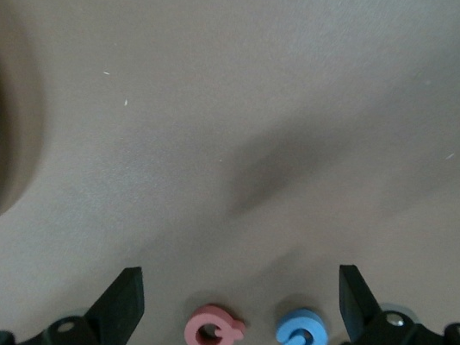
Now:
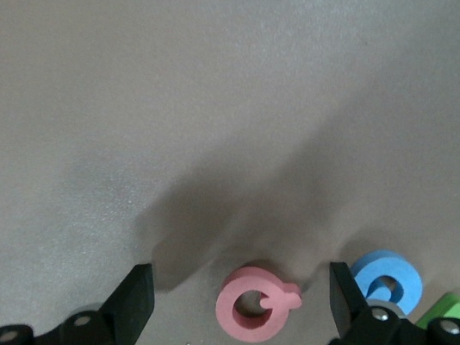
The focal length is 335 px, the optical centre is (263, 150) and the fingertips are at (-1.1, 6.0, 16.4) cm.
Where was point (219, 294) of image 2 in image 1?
[188, 322]
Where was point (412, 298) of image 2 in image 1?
out of view
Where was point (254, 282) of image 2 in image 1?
[212, 318]
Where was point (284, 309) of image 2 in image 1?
[230, 339]
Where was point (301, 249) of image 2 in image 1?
[248, 300]
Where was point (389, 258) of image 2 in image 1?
[307, 317]
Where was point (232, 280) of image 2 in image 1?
[198, 314]
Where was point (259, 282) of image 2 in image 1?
[216, 319]
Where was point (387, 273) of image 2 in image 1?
[303, 327]
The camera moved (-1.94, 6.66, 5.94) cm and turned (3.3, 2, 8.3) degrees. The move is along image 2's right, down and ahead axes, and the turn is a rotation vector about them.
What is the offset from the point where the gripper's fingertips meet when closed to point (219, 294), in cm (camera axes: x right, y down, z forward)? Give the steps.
Same point in image 1: (188, 322)
Lens distortion: small
With the camera's turn undone = (188, 322) rotated by (-3.3, -2, -8.3) degrees = (201, 359)
Disparity in y = 359 - 294 = 65 px
Pixels from centre = 359 - 150 = 209 px
Depth = (focal length * move down - pixels from centre * move ahead) / disparity = (335 * 6.66 - 209 * 5.94) / 65 = (2231.1 - 1241.46) / 65 = 989.64 / 65 = 15.2 cm
Right of the camera = (x - centre x) * depth / focal length = (219 - 263) * 15.2 / 335 = -2.0 cm
Down from the camera = (y - centre y) * depth / focal length = (294 - 150) * 15.2 / 335 = 6.5 cm
From the fingertips = (right, down, depth) - fingertips = (-2.0, 6.5, 15.2) - (-1.1, 6.0, 16.4) = (-0.9, 0.5, -1.2) cm
Would the fingertips close on that exact spot? yes
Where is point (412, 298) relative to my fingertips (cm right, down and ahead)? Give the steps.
Same point in image 1: out of view, so can't triangulate
Depth by eye ≈ 14.8 cm
Right of the camera = (x - centre x) * depth / focal length = (412 - 263) * 14.8 / 335 = 6.6 cm
Down from the camera = (y - centre y) * depth / focal length = (298 - 150) * 14.8 / 335 = 6.5 cm
From the fingertips = (right, down, depth) - fingertips = (6.6, 6.5, 14.8) - (-1.1, 6.0, 16.4) = (7.7, 0.5, -1.6) cm
Would the fingertips close on that exact spot? no
